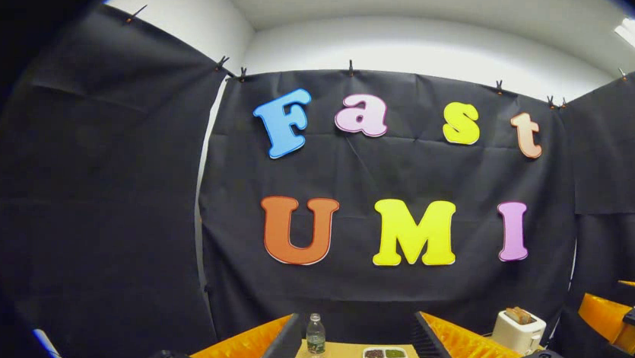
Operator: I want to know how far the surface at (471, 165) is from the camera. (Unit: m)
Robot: 0.870 m
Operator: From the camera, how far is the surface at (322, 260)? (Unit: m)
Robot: 0.877 m
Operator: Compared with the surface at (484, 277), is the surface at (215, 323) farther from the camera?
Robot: yes
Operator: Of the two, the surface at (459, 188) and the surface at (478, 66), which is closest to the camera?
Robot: the surface at (459, 188)
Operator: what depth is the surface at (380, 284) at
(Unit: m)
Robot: 0.816 m
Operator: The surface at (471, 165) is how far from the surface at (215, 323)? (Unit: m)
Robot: 1.381 m
